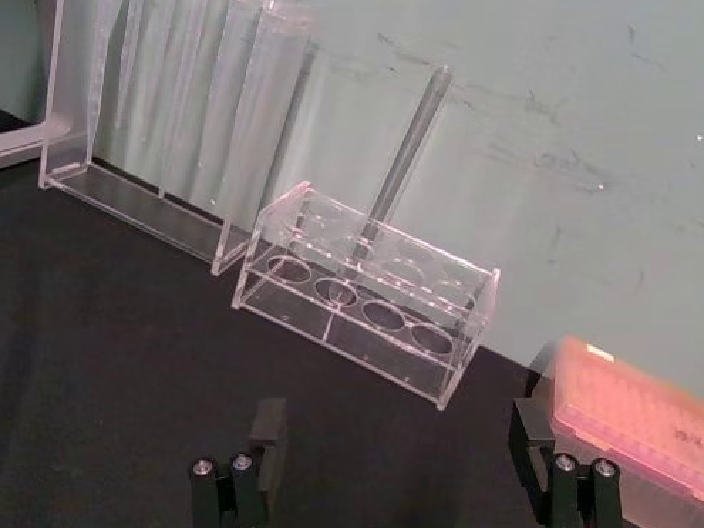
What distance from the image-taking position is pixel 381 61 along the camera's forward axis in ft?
1.220

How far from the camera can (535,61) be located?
13.41 inches

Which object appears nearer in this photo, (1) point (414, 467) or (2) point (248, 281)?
(1) point (414, 467)

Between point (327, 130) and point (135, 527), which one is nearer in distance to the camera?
point (135, 527)

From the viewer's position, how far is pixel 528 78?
34.6 cm

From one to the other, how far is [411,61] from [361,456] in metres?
0.248

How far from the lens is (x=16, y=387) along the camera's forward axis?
0.890ft

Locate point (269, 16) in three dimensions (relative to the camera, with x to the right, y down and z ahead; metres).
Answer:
(-0.049, -0.149, 0.330)

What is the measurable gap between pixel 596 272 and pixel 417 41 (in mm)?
199

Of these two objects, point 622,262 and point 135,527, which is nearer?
point 135,527

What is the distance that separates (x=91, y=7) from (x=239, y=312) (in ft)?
0.739

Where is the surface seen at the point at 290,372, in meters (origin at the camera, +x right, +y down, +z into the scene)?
(-0.036, 0.064, 0.341)

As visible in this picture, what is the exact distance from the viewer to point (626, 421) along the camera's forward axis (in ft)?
1.065

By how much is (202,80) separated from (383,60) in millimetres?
142

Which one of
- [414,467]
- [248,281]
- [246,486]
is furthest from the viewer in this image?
[248,281]

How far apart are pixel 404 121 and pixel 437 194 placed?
0.184 feet

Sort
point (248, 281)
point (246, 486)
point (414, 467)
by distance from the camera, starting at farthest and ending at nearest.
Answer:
point (248, 281) > point (414, 467) > point (246, 486)

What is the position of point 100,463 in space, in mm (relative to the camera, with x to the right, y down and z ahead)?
(-111, 88, 255)

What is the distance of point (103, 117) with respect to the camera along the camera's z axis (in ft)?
1.429

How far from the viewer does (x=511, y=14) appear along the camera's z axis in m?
0.335

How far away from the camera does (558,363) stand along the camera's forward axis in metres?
0.365

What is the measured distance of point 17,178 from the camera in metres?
0.414
